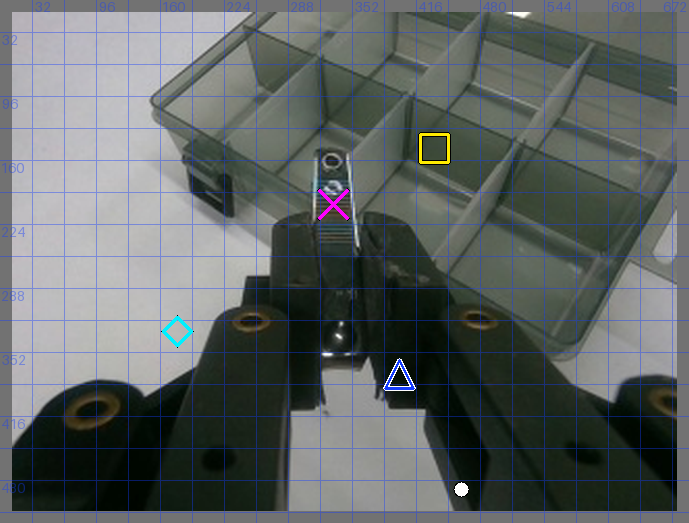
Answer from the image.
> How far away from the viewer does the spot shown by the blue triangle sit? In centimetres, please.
~8.3 centimetres
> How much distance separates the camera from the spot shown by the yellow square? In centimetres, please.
~20.3 centimetres
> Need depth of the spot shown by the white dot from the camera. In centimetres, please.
~6.7 centimetres
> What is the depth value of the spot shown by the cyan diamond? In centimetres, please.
~18.8 centimetres
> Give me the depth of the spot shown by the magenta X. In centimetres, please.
~10.5 centimetres
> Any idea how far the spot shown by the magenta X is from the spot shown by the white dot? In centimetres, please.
~6.3 centimetres
